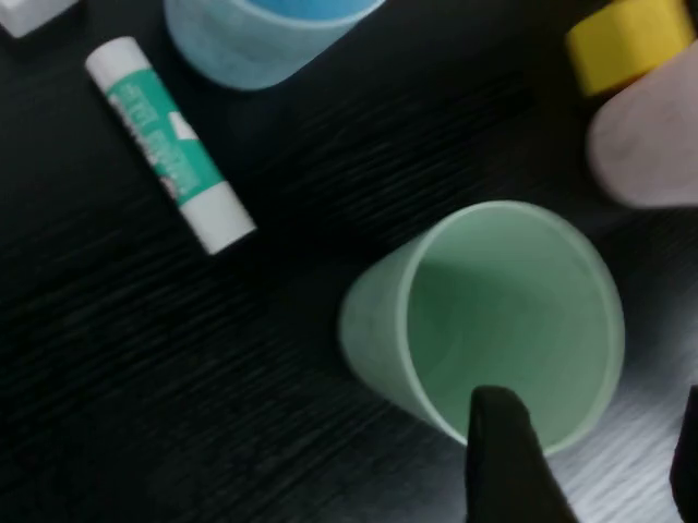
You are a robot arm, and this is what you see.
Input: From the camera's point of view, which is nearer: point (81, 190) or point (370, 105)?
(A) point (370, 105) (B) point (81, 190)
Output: (B) point (81, 190)
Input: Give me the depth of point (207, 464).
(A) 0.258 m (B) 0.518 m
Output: (A) 0.258 m
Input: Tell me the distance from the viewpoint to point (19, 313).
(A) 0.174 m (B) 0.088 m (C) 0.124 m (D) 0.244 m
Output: (D) 0.244 m
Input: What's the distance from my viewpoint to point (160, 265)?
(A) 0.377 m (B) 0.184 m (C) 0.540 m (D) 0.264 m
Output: (D) 0.264 m
